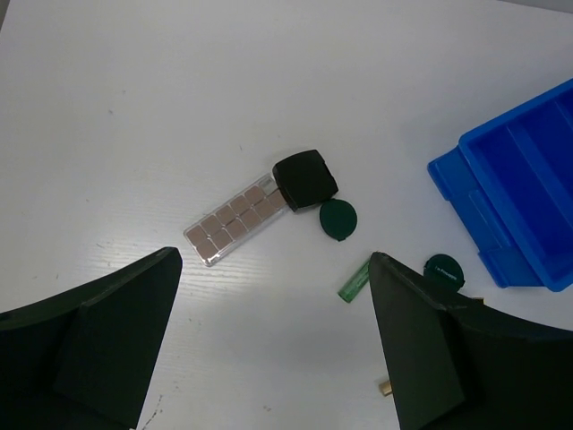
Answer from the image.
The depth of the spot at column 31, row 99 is 430mm.
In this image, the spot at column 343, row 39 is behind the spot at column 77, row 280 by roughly 107mm.
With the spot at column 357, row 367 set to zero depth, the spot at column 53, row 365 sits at -338mm.
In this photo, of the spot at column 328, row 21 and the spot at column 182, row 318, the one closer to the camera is the spot at column 182, row 318.
